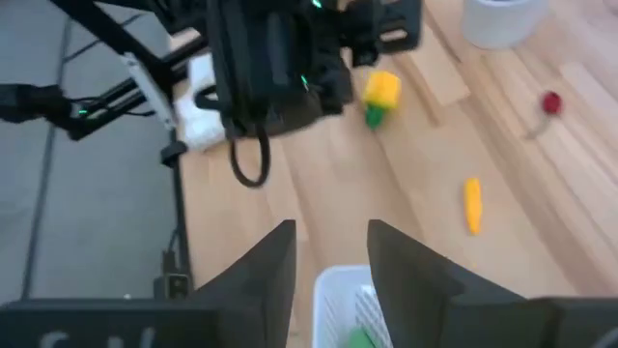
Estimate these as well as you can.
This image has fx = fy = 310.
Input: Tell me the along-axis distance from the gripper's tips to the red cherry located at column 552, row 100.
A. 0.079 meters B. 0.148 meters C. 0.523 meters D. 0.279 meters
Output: D
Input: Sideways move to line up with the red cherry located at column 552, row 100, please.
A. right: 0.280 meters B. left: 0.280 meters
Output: A
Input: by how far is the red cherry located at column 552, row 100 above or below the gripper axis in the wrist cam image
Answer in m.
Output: up: 0.012 meters
